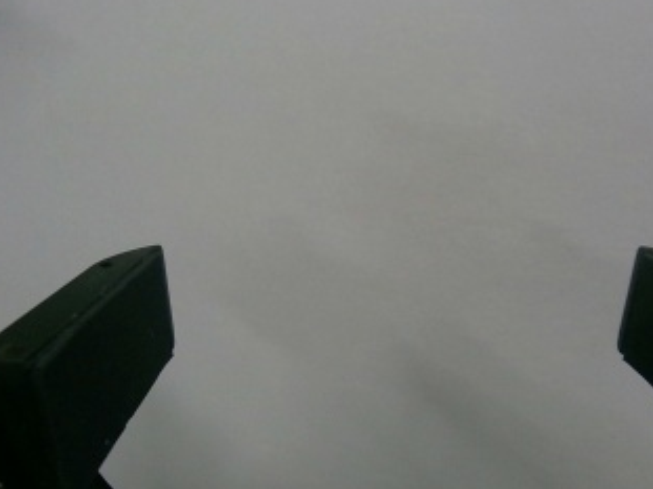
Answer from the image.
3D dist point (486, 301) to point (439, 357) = 0.028 metres
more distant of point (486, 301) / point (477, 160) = Point (477, 160)
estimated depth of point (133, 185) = 0.215 metres
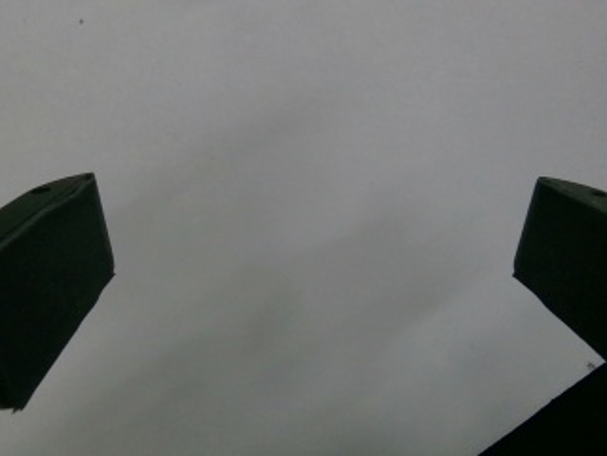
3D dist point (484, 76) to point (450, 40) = 0.027 metres
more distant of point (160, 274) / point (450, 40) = Point (450, 40)
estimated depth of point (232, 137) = 0.182 metres
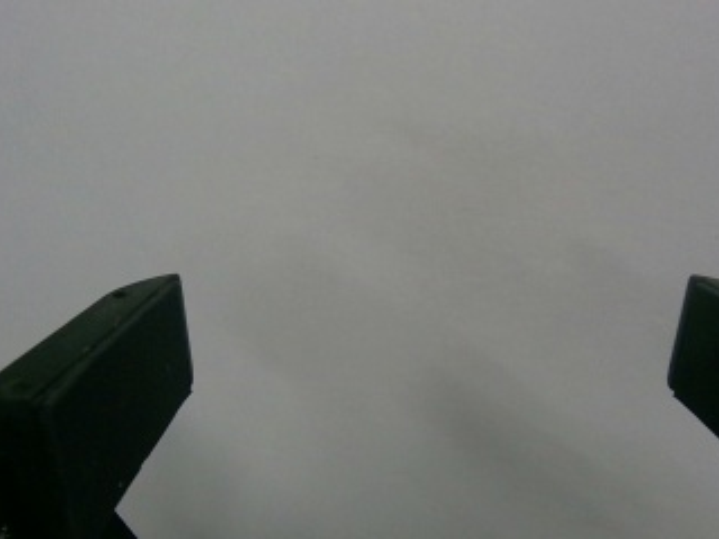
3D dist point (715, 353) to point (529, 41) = 0.183 metres
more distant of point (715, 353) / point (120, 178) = Point (120, 178)
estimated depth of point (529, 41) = 0.217 metres
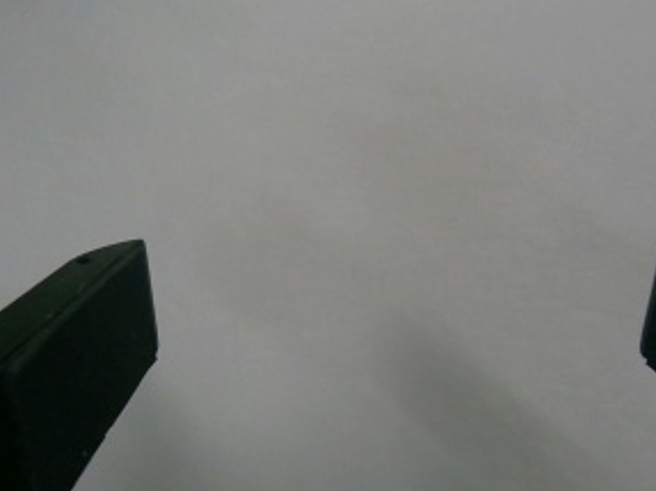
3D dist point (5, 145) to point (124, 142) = 0.052 metres
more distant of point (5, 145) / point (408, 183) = Point (5, 145)
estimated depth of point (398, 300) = 0.165 metres
